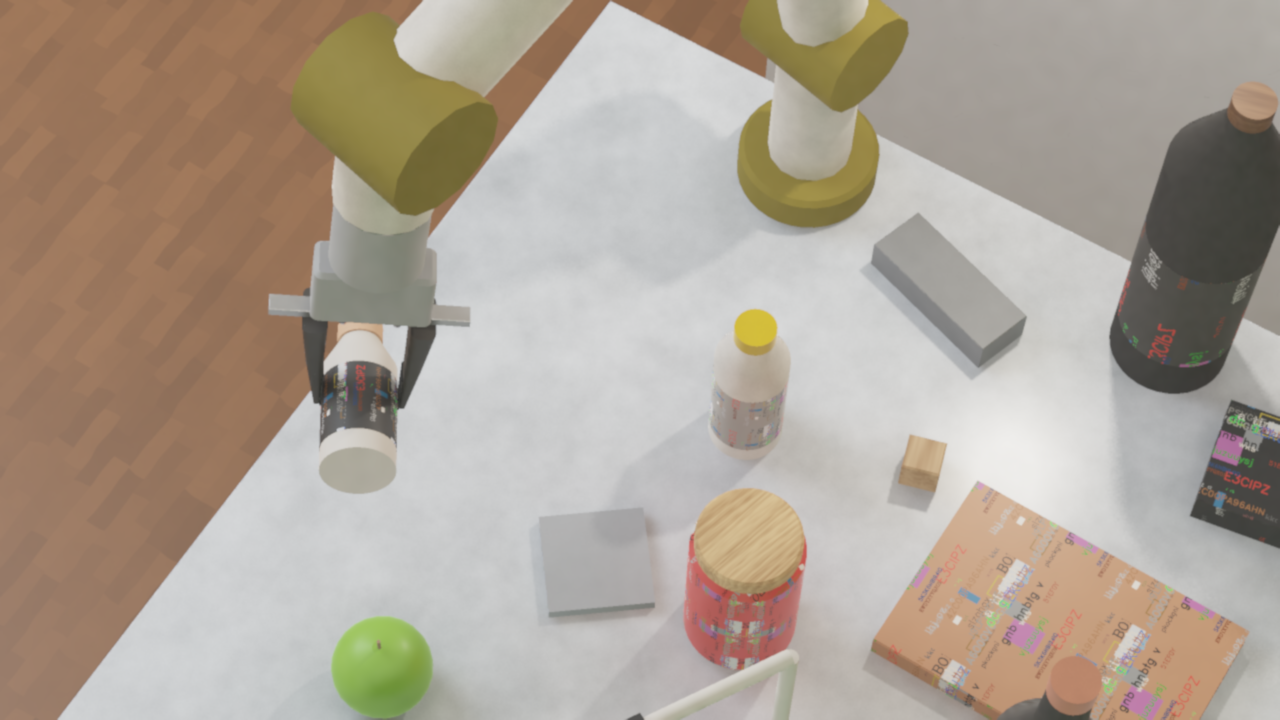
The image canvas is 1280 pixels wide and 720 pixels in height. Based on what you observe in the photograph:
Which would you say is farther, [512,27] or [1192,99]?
[1192,99]

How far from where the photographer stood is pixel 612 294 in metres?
2.114

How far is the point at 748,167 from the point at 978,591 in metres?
0.378

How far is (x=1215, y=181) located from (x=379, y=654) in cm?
63.9

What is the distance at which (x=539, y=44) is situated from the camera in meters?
3.005

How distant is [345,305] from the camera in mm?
1743

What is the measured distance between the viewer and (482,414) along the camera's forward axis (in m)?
2.061

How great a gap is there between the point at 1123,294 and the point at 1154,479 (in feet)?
0.445

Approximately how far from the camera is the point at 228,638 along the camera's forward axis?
1.968 m

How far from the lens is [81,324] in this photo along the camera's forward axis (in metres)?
2.822

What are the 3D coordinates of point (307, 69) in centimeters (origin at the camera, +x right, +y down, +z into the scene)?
(-19.0, -16.6, 161.6)

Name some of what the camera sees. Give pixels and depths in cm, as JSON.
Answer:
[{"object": "tile", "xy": [596, 562], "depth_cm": 199.3}, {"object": "book", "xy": [1047, 610], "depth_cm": 197.0}]

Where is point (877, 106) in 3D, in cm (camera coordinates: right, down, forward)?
(23.1, -24.7, 275.3)

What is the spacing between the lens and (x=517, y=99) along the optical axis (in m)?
2.968

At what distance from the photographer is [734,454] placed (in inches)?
80.39

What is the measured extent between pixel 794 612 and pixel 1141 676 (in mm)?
246

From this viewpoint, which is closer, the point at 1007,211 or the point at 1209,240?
the point at 1209,240

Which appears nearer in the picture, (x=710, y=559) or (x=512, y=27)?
(x=512, y=27)
